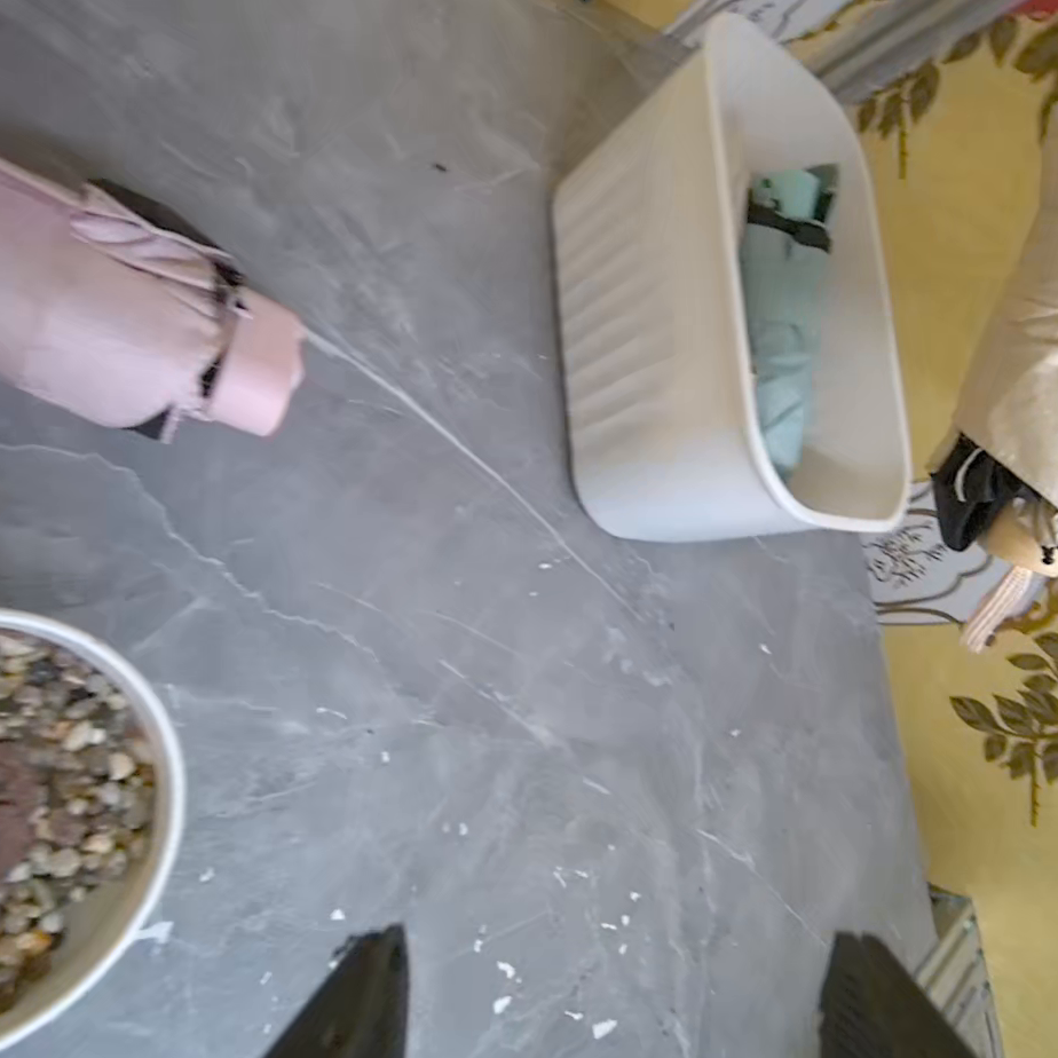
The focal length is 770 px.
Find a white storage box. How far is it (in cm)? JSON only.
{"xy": [673, 474], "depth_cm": 37.1}
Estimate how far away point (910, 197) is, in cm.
68.9
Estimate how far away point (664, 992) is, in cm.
43.1
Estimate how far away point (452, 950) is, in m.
0.343
